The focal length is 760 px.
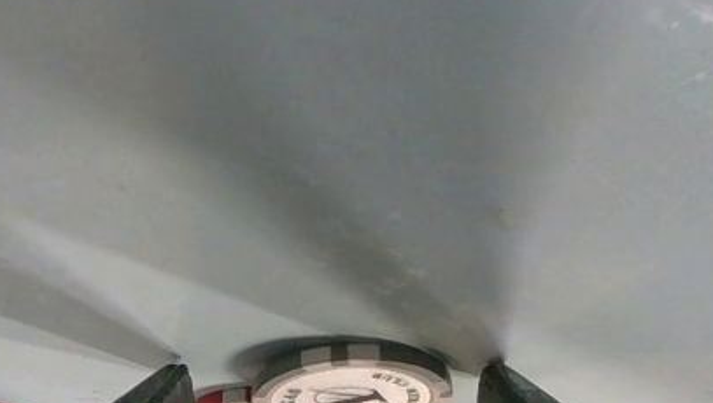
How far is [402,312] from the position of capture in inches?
4.82

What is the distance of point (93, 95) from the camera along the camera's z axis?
7.9 cm

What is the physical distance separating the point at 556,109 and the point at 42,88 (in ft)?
0.17

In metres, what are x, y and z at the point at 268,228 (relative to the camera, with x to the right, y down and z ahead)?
(-0.012, 0.004, 0.100)

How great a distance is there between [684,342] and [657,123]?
0.07m

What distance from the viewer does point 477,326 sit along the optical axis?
0.416ft

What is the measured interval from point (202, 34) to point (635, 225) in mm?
61

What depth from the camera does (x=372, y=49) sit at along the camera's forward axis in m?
0.07

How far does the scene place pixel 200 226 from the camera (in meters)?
0.10

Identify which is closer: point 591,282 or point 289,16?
point 289,16

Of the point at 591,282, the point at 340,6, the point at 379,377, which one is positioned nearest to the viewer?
the point at 340,6

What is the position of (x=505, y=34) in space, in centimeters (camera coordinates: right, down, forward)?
(1.4, -1.5, 7.1)

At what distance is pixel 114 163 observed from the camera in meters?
0.09

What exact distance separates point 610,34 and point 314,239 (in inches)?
1.86

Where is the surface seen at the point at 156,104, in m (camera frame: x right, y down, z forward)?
(-0.021, -0.010, 0.080)

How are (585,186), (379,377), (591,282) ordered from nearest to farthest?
1. (585,186)
2. (591,282)
3. (379,377)

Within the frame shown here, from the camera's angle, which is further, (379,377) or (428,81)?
(379,377)

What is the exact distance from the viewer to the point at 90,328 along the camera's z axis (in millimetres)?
131

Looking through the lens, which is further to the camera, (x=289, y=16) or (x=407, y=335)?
(x=407, y=335)

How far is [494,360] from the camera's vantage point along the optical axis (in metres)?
0.14

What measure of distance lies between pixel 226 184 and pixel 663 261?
62 millimetres

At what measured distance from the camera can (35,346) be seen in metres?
0.14

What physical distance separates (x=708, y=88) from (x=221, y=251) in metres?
0.06
